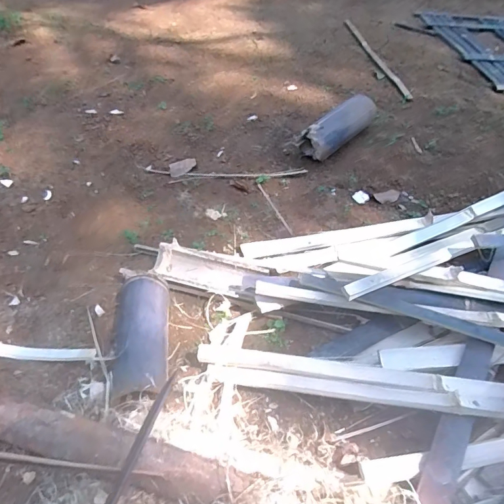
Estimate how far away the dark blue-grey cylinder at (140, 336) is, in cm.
75.0
